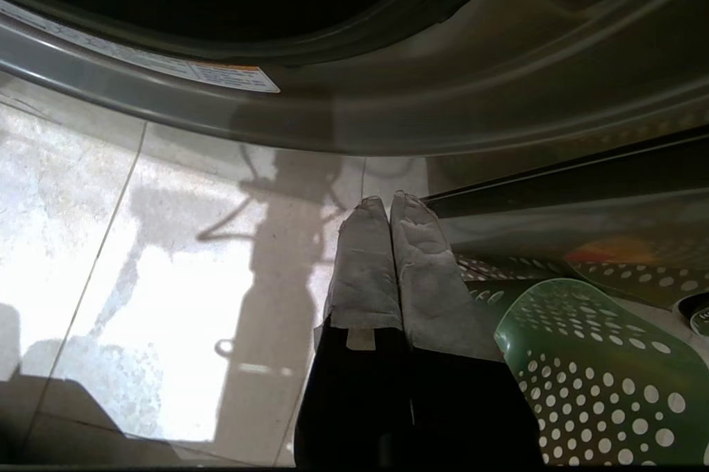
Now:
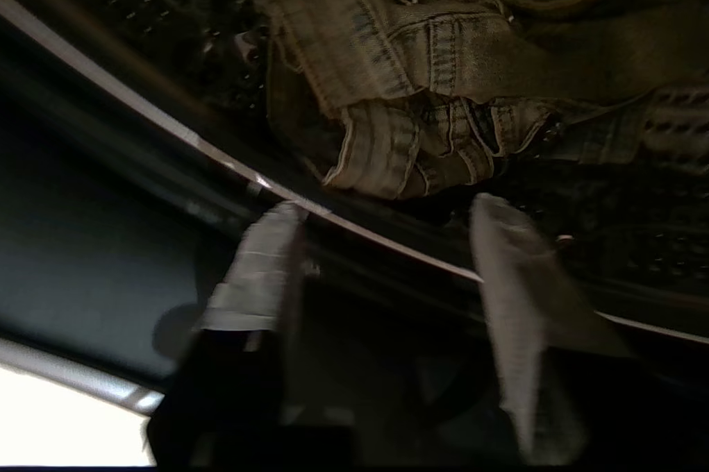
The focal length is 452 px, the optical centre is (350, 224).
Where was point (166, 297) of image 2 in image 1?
out of view
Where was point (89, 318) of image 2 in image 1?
out of view
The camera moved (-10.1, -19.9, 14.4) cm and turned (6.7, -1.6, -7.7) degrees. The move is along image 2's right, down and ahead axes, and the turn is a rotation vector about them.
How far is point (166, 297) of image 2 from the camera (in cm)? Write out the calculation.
Same point in image 1: out of view, so can't triangulate
Depth by eye ≈ 12.8 cm
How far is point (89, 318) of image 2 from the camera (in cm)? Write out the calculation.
Same point in image 1: out of view, so can't triangulate
Depth by eye ≈ 12.1 cm
